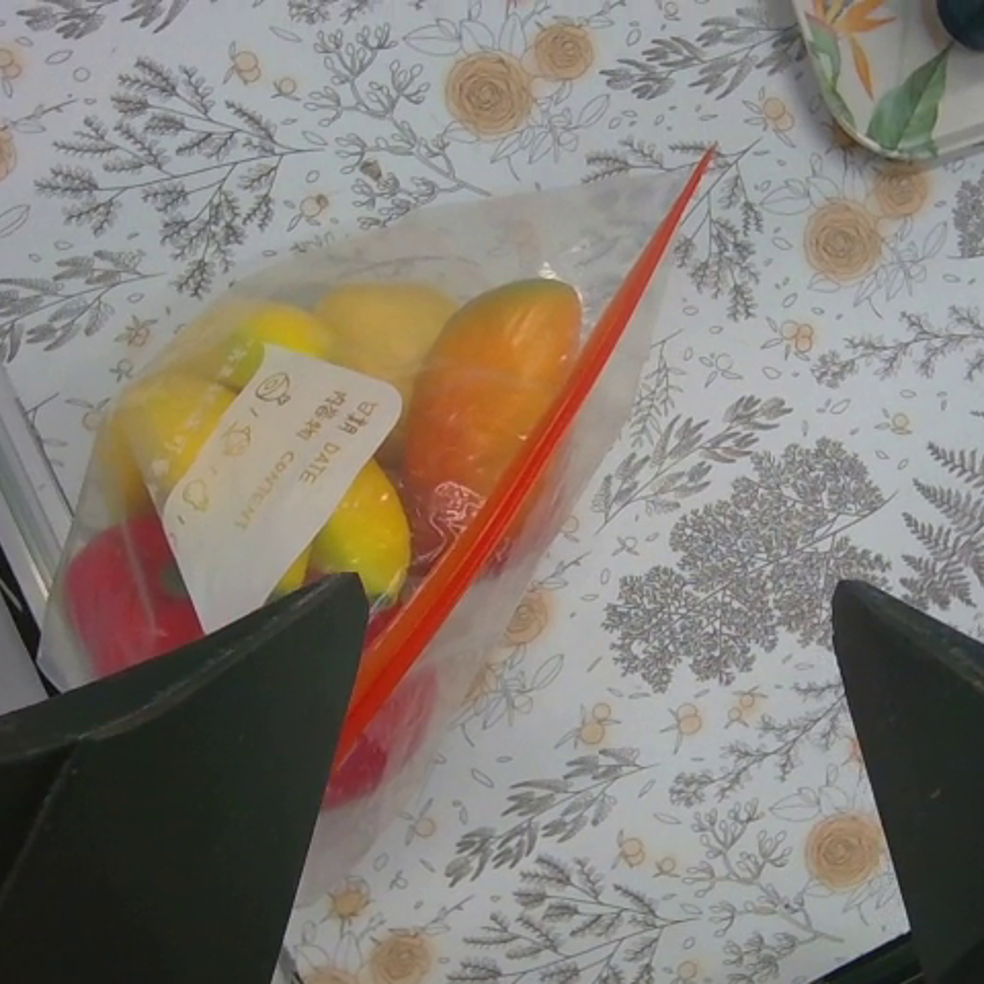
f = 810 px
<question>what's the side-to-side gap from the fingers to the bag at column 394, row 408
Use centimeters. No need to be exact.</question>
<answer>Left 5 cm.</answer>
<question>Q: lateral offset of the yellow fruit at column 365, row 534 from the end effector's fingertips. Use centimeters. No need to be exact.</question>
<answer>Left 7 cm.</answer>
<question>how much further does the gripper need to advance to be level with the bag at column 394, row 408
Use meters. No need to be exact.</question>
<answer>0.07 m.</answer>
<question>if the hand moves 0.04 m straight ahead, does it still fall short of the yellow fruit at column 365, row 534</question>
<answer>Yes.</answer>
